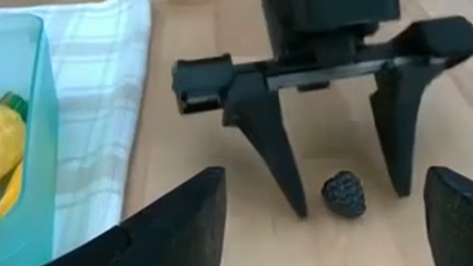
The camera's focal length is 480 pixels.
I need the width of the dark berry. I need it in centimeters. No need to be exact.
Answer:
2
What depth does the camera see the dark berry at (centimeters)? No need to be exact.
Answer:
28
